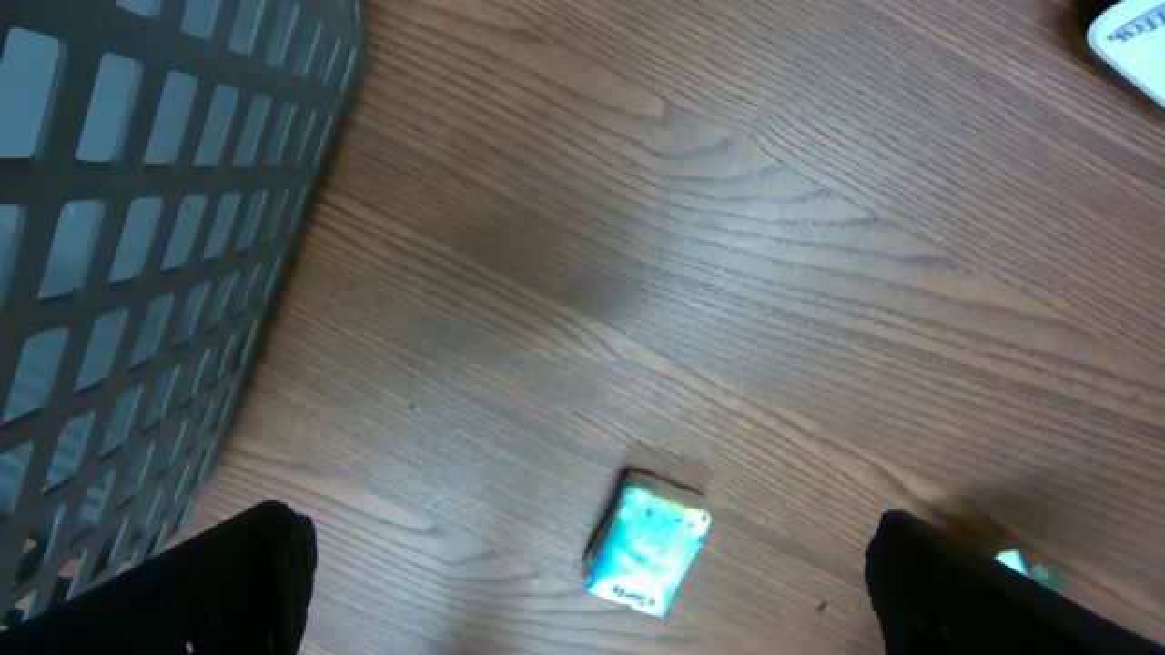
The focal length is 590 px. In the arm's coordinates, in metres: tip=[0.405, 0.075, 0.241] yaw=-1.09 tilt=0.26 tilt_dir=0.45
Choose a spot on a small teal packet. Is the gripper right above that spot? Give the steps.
Small teal packet: at (648, 543)
Spot straight below the gripper: (580, 303)
Error right in the image ≈ 0.040 m
Error up in the image ≈ -0.135 m
Image right, in the arm's axes = (cos(yaw), sin(yaw)) = (cos(-1.09), sin(-1.09)) = (0.462, -0.887)
Image up, in the arm's axes = (-sin(yaw), cos(yaw)) = (0.887, 0.462)
Move = error right × image right + error up × image up = 0.040 × (0.462, -0.887) + (-0.135) × (0.887, 0.462) = (-0.101, -0.098) m
New position = tip + move = (0.405, 0.075) + (-0.101, -0.098) = (0.304, -0.023) m
Length of the move = √((-0.101)² + (-0.098)²) = 0.141 m
Lined up (within 0.02 m)? 0.141 ≥ 0.02, so no
